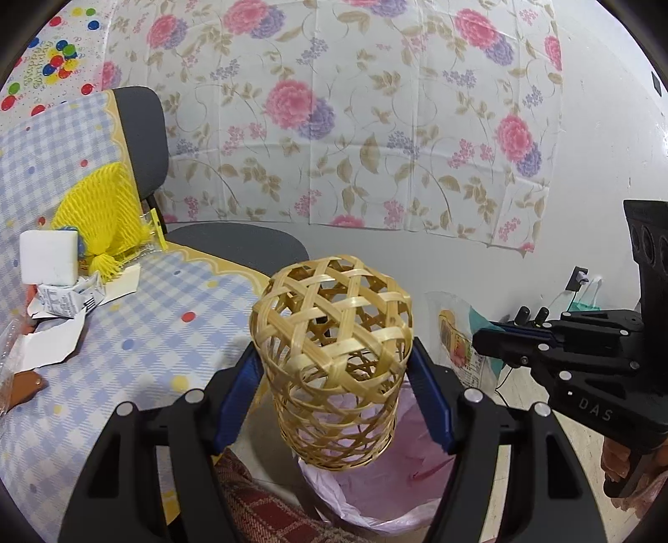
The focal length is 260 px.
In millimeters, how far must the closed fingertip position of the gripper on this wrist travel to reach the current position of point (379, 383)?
42

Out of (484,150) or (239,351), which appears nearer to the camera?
(239,351)

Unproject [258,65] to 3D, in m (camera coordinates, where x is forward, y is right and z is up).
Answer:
(0.382, -0.158, 0.455)

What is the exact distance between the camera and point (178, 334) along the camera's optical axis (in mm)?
205

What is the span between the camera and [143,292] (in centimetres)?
26.1

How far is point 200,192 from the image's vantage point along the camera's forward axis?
554 millimetres

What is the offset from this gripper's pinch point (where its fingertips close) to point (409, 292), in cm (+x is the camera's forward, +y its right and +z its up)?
(52.7, 20.0, 0.8)

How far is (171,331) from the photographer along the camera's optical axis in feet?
0.68

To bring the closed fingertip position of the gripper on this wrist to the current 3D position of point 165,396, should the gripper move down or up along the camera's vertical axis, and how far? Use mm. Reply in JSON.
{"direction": "down", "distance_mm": 55}

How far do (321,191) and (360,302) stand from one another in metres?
0.48

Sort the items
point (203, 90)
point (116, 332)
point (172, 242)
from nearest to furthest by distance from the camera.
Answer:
point (116, 332)
point (172, 242)
point (203, 90)

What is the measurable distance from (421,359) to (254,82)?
58.4cm

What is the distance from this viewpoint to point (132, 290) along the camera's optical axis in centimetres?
26.4

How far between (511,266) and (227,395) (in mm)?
730

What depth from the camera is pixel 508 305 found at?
2.138ft

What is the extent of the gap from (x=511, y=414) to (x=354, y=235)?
544 mm

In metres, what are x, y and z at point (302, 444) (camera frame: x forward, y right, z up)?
(0.116, -0.016, -0.086)

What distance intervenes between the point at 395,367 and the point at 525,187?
24.67 inches

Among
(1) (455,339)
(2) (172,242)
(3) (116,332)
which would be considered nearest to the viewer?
(1) (455,339)

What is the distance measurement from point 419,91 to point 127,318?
607 mm

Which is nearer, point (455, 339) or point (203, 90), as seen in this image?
point (455, 339)

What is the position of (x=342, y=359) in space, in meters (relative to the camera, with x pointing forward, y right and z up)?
(0.085, 0.003, -0.027)

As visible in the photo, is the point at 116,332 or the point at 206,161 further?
the point at 206,161

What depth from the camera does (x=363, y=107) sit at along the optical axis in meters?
0.43

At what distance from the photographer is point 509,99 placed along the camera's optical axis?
0.35 metres

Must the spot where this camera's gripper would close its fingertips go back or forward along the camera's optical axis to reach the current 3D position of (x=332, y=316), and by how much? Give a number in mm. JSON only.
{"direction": "back", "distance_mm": 35}

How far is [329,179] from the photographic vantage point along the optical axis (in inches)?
20.44
